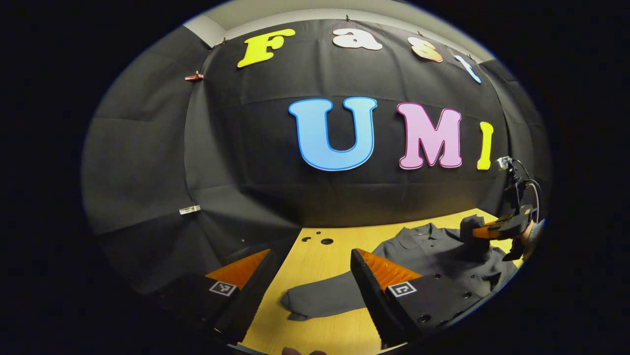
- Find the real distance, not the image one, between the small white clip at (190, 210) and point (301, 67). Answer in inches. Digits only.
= 31.3
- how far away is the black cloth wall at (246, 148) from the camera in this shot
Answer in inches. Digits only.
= 24.0
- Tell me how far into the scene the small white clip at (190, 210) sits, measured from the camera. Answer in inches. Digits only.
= 18.8
